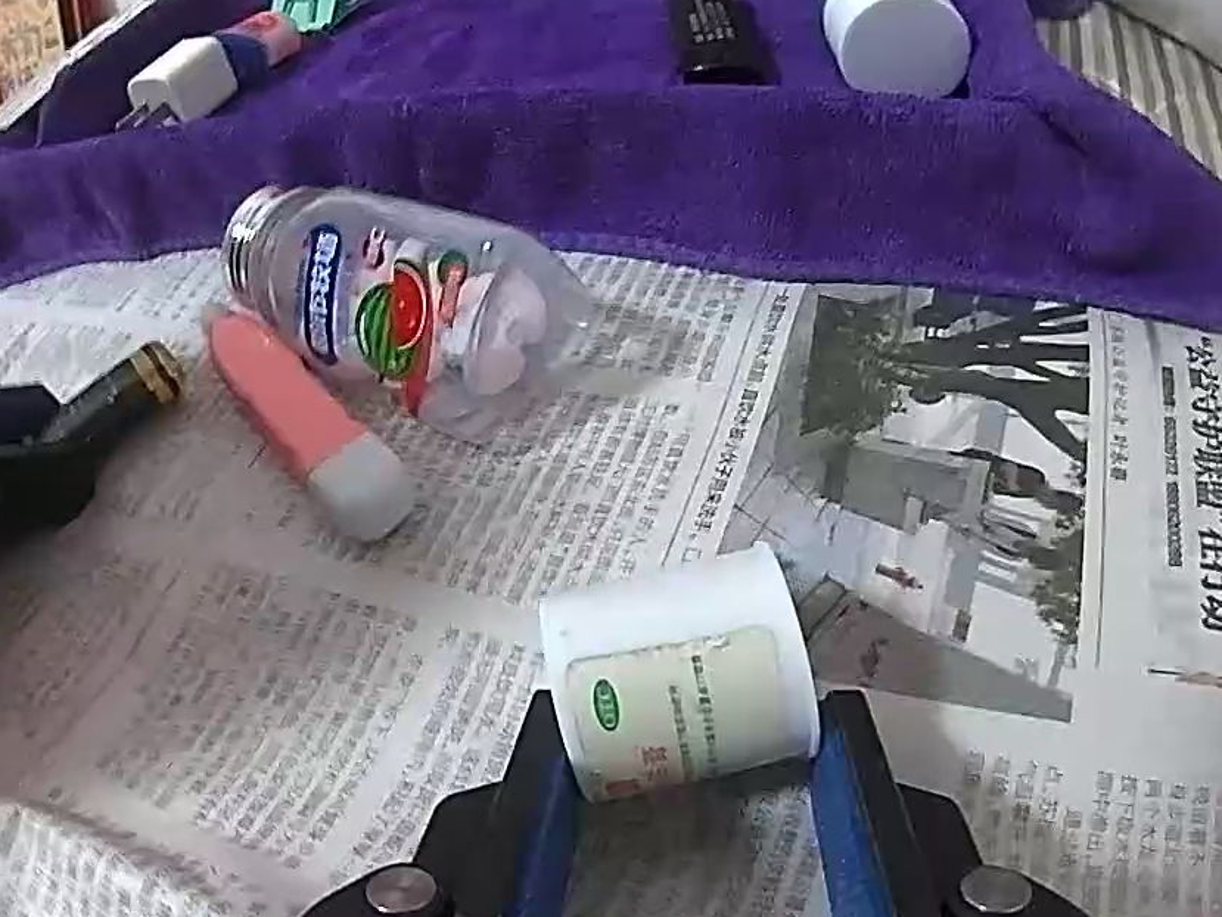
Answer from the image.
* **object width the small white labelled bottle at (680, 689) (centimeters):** 3.0
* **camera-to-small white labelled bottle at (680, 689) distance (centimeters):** 10.3
